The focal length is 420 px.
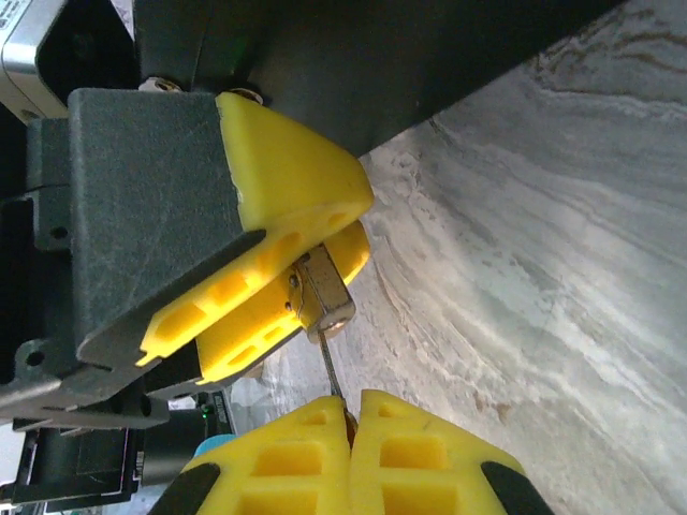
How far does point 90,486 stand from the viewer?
30.8cm

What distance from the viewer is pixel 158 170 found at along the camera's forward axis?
0.082 meters

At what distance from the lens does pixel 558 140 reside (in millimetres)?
89

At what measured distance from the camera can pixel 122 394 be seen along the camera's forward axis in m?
0.107

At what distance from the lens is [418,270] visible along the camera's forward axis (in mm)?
132

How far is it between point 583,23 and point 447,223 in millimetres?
56

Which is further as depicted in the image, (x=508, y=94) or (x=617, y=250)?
(x=508, y=94)

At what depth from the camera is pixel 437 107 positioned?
0.124 meters

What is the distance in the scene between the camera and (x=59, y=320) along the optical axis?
0.272 feet

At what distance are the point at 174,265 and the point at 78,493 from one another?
0.328m

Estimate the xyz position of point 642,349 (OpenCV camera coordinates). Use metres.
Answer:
(0.051, 0.016, 0.071)

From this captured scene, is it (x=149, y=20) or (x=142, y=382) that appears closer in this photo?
(x=149, y=20)

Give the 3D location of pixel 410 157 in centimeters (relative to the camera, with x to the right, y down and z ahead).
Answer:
(2.2, -3.4, 14.3)

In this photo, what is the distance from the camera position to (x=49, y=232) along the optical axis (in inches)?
3.33

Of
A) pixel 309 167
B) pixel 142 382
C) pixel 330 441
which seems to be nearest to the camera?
pixel 330 441

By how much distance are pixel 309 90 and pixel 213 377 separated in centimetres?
8.4

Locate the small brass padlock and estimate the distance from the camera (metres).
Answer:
(325,292), 0.097 metres

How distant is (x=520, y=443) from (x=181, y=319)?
7.7cm

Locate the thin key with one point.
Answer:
[329,370]
